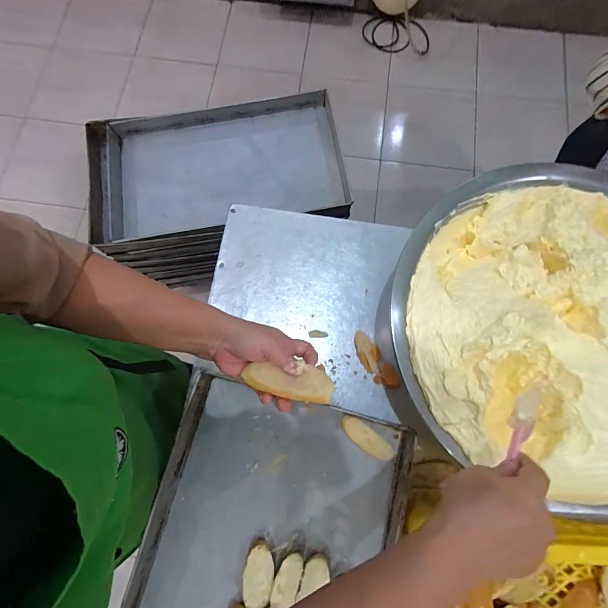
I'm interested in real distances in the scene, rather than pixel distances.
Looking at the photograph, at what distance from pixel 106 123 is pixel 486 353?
1080mm

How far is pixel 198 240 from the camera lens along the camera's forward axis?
840mm

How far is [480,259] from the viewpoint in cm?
48.2

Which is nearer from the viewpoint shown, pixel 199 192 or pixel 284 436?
pixel 284 436

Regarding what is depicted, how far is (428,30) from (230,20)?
0.992 metres

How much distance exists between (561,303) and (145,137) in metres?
1.062

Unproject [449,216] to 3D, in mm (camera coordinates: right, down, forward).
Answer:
(222, -133, 480)

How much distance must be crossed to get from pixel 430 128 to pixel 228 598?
198.1cm

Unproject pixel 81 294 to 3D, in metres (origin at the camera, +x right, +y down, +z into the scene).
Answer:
(-0.223, -0.010, 0.315)

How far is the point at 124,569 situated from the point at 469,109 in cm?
207.9

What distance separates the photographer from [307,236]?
25.04 inches

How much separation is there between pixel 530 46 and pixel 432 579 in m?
2.302

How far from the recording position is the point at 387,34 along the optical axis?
1.578 m

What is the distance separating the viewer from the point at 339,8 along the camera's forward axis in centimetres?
160.0

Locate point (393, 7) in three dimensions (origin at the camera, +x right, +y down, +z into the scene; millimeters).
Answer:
(433, -1436, 1525)

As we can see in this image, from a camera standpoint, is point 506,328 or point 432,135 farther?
point 432,135

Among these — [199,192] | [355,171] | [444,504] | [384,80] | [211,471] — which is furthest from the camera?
[384,80]

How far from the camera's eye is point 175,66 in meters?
1.659

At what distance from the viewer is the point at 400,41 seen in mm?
1577

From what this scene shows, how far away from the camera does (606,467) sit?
14.63 inches

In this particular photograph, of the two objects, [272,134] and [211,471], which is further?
[272,134]

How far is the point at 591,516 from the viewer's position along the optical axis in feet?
1.277

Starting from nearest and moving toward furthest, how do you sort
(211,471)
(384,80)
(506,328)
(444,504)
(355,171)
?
(444,504) < (506,328) < (211,471) < (355,171) < (384,80)
